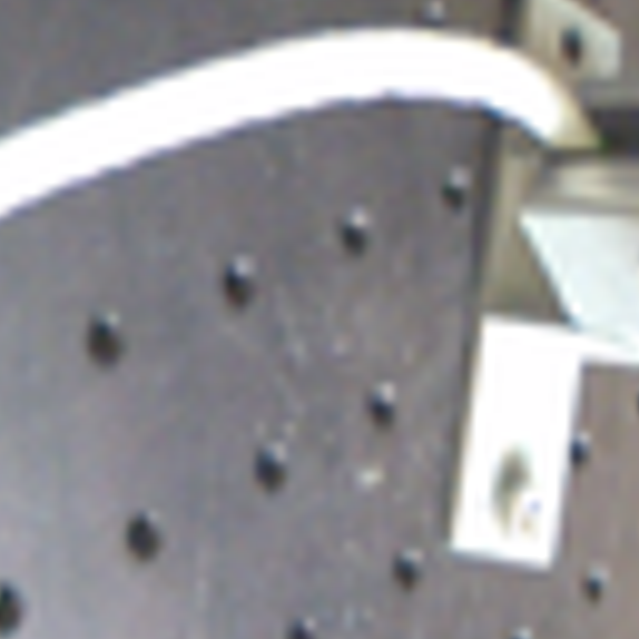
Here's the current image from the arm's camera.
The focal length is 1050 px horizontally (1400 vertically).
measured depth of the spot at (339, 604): 18 centimetres
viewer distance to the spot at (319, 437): 18 centimetres
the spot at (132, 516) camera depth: 16 centimetres
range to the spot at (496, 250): 20 centimetres
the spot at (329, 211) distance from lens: 18 centimetres
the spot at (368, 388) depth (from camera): 19 centimetres
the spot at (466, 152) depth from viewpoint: 20 centimetres
